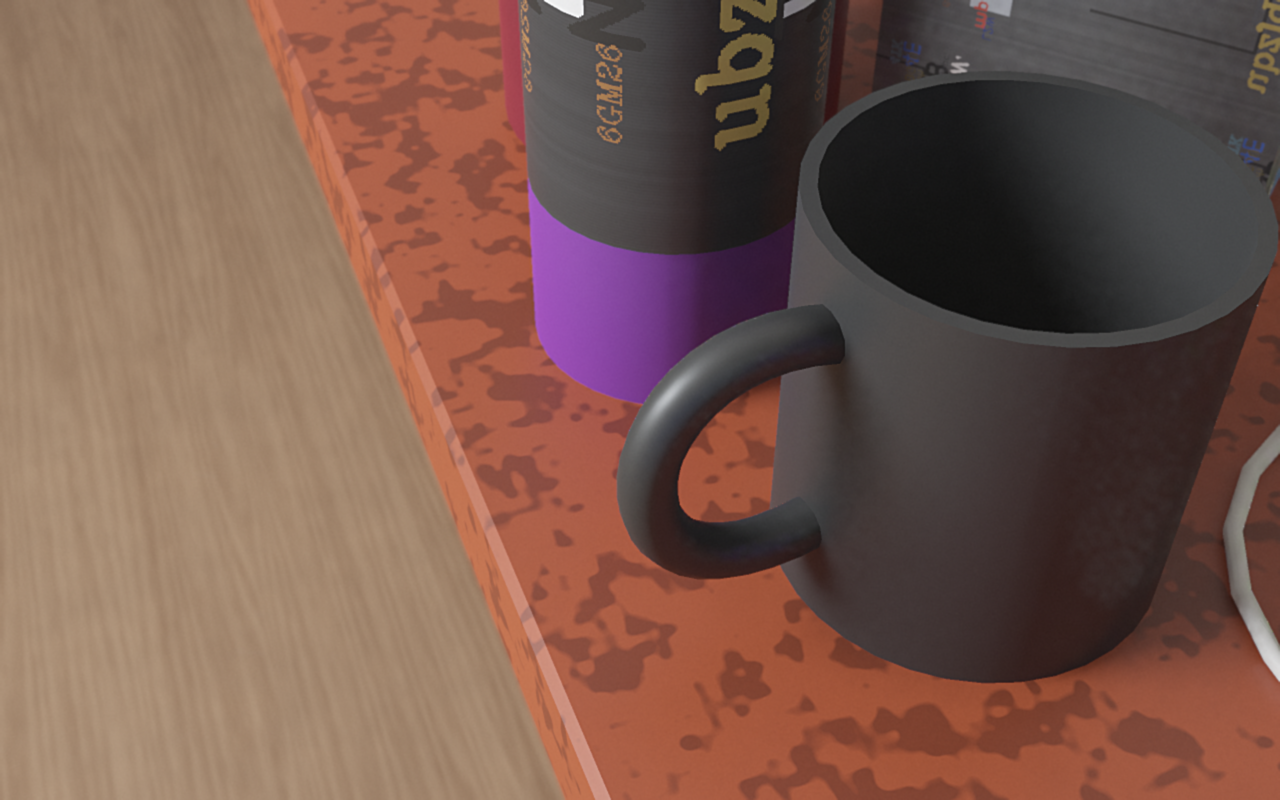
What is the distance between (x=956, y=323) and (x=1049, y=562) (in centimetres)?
5.1

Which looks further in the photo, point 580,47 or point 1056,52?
point 1056,52

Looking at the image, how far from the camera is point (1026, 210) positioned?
29.0 cm

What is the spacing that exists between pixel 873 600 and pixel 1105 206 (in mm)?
84

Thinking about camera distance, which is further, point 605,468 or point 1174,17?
point 1174,17

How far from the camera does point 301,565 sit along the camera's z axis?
122.3 cm

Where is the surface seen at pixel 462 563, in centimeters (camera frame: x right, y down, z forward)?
(-14.1, 13.0, 122.6)

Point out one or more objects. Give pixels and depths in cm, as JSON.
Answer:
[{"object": "mug", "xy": [960, 425], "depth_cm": 23.4}]

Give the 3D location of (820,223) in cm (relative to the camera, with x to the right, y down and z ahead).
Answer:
(2.8, -2.8, 24.1)

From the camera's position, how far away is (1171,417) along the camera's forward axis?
9.28 inches

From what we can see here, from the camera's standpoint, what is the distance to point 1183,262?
0.891 ft

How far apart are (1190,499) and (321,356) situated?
3.844ft

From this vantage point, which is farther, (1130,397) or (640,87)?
(640,87)

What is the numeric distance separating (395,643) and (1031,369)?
3.254 feet

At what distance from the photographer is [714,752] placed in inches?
10.34

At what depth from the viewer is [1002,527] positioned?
246 millimetres

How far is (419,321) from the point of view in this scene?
0.346 meters

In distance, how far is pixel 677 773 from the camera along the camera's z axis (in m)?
0.260
